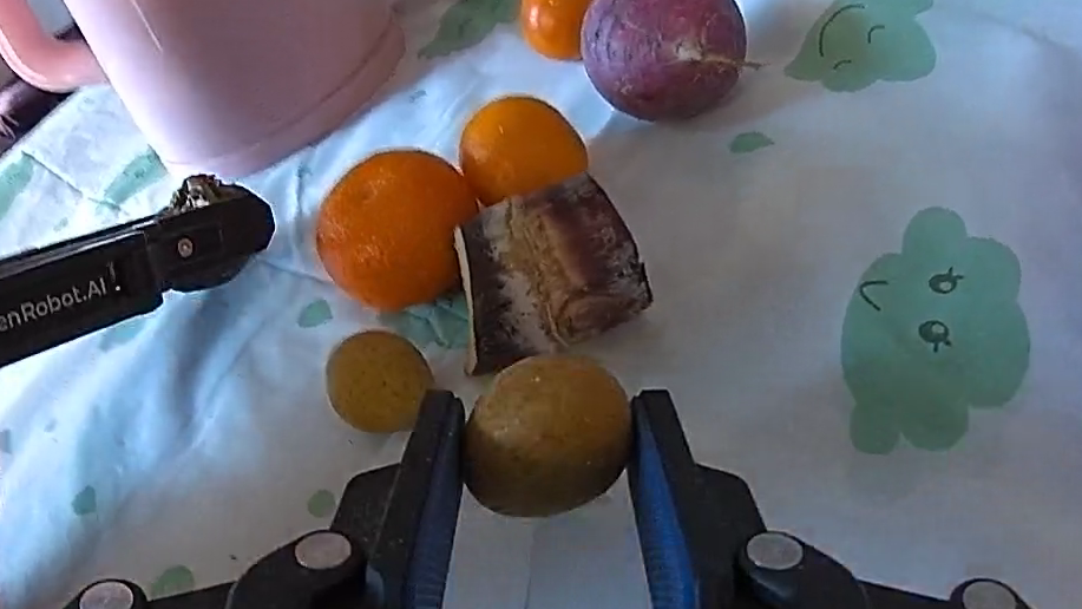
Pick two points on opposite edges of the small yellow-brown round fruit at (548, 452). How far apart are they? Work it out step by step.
Physical size ~ 2.6 cm
Edge pixels: (548, 355), (548, 516)
Size in the image = 516 - 355 = 161 px
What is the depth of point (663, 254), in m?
0.190
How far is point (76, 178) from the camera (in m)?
0.362
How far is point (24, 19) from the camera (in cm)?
29.5
